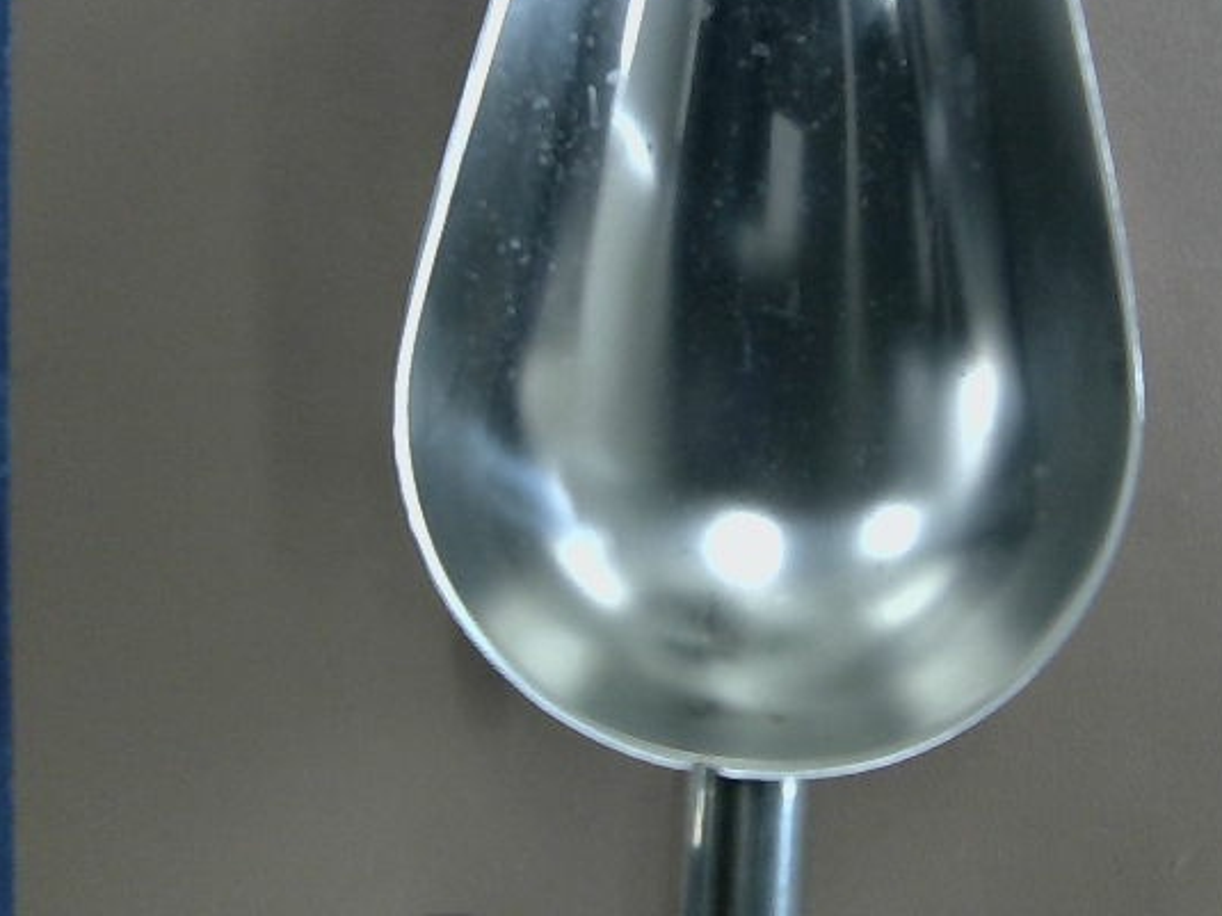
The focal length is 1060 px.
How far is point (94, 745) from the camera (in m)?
0.190
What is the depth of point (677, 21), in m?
0.171
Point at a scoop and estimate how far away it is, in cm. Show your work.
Location: (768, 384)
Endpoints: (400, 367), (1138, 367)
Size in pixels = 1138 - 400 = 738 px
Real size ≈ 10.6 cm
Distance = focal length * real size / size in pixels = 1060 * 10.6 / 738 = 15.2 cm
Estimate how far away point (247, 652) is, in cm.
18.8
